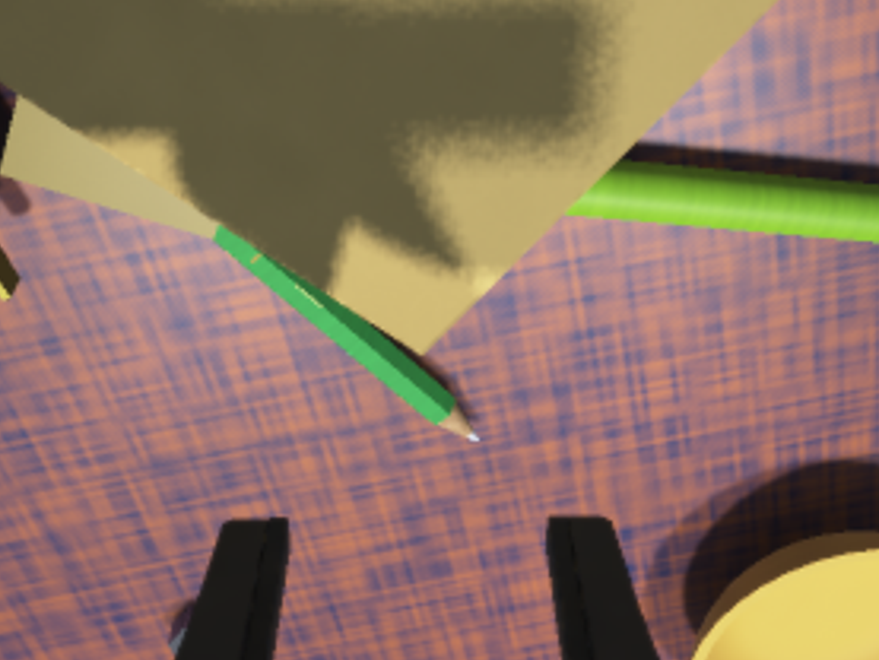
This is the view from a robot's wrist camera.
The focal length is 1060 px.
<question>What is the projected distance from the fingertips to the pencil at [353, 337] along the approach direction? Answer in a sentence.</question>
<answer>Ignoring sideways offset, the pencil at [353, 337] is ahead of the fingertips along the gripper's axis by 8.6 centimeters.</answer>
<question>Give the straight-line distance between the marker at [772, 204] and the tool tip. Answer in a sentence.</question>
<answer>Right now, the marker at [772, 204] is 10.9 centimeters from the gripper tips.</answer>
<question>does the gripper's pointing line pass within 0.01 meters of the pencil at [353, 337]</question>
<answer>no</answer>
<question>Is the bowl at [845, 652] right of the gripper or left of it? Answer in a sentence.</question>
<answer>To grasp the bowl at [845, 652], the jaws have to slide right.</answer>
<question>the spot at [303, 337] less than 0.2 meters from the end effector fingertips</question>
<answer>yes</answer>
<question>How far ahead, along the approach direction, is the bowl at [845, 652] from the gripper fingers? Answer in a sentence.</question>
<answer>Moving straight along its axis, the tool tip reaches the level of the bowl at [845, 652] after 9.9 centimeters.</answer>
